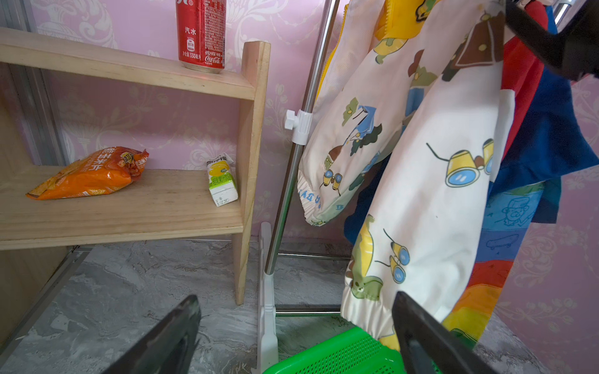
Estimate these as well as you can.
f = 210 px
Where should a robot be, left or right of the red can located at (200, 14), to pull it away from the side edge of the picture it's nearest? right
Starting from the centre of the picture, which direction leads away from the red can located at (200, 14), left or right? right
